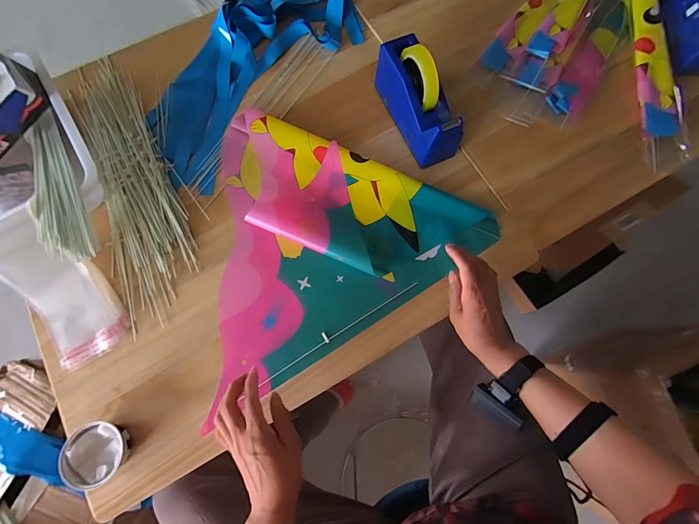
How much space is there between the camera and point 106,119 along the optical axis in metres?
0.62

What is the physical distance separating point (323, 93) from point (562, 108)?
45.9cm

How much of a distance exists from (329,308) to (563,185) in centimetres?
44.6

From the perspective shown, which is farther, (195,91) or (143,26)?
(143,26)

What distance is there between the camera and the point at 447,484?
0.53 metres

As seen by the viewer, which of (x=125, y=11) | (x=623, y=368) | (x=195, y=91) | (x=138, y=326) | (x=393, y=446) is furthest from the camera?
(x=125, y=11)

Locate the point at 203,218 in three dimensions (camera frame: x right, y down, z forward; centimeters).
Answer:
(-25.5, -7.5, 58.5)

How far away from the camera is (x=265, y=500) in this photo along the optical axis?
379 millimetres

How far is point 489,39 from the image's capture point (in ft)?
2.20

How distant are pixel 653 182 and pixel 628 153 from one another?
0.07 meters

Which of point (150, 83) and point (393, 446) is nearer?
point (150, 83)

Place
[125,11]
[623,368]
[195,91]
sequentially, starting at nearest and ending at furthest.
[195,91] < [623,368] < [125,11]

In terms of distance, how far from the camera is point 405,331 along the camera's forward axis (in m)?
0.57

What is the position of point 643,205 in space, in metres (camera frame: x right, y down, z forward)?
(0.731, -0.141, 0.836)

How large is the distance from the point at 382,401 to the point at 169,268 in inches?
29.56

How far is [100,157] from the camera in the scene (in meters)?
0.60

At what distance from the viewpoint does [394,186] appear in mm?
595

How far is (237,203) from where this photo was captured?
598mm

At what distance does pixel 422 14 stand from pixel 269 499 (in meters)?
0.87

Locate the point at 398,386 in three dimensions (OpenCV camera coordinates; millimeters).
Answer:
(151, 385, 1035)

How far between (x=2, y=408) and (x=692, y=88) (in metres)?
1.59

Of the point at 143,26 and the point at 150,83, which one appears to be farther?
the point at 143,26

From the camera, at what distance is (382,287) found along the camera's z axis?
55.8 centimetres
